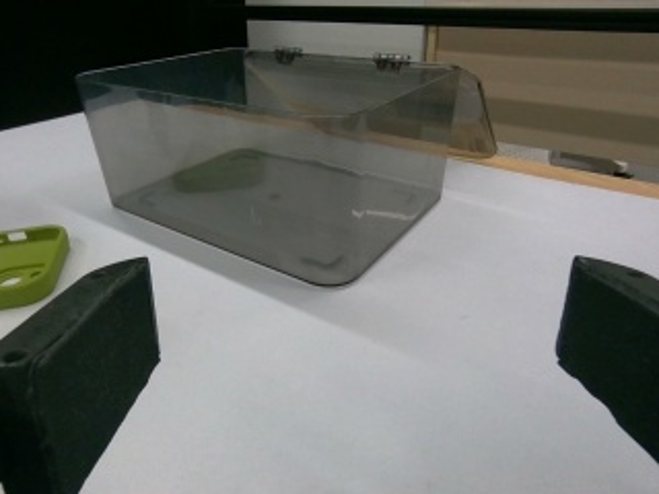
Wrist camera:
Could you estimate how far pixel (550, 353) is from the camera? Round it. 21cm
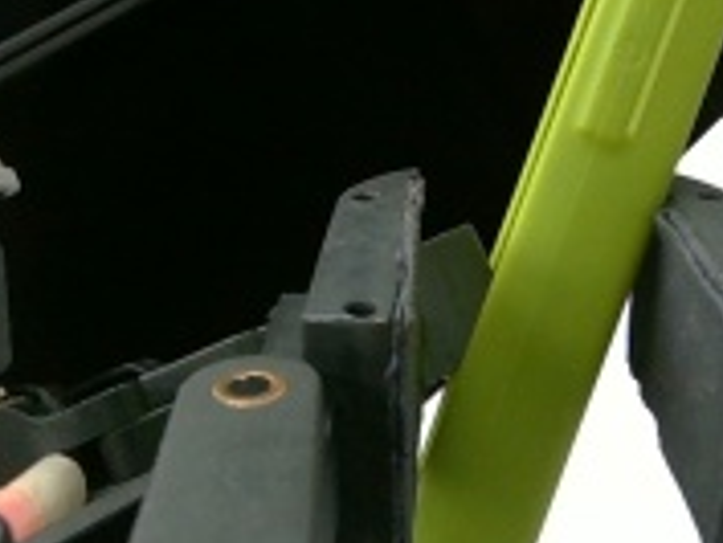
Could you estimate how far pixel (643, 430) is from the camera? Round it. 33cm
